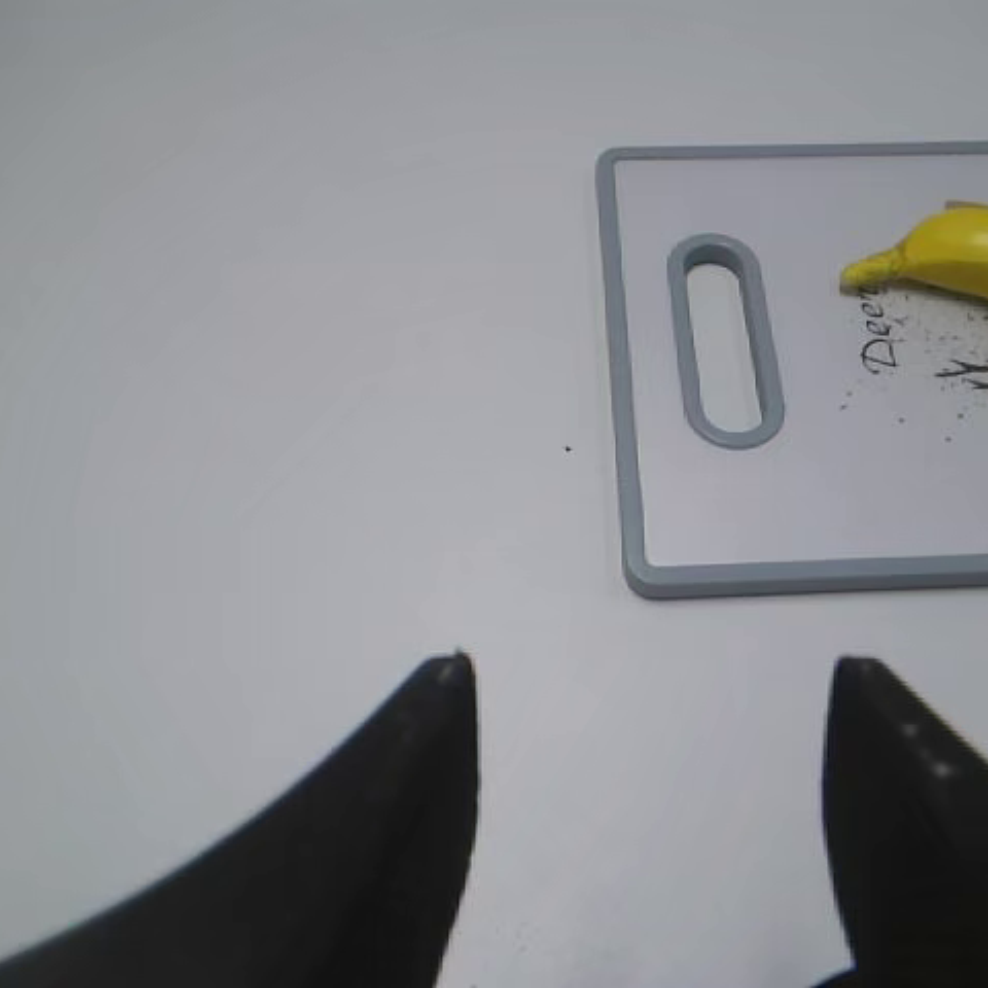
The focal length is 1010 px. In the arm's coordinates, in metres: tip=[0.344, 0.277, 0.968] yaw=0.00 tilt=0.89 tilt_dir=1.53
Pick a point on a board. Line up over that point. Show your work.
Board: pixel (923, 447)
Spot straight below the gripper: (599, 929)
Offset right in the picture ≈ 0.120 m
Offset up in the picture ≈ 0.171 m
Picture right, in the arm's axes = (cos(yaw), sin(yaw)) = (cos(0.00), sin(0.00)) = (1.000, 0.000)
Picture up, in the arm's axes = (-sin(yaw), cos(yaw)) = (0.000, 1.000)
Move = offset right · picture right + offset up · picture up = 0.120 · (1.000, 0.000) + 0.171 · (0.000, 1.000) = (0.120, 0.171) m
New position = tip + move = (0.344, 0.277) + (0.120, 0.171) = (0.464, 0.448) m
Length of the move = √(0.120² + 0.171²) = 0.209 m
Lined up before the move (within 0.02 m)? 0.209 ≥ 0.02, so no
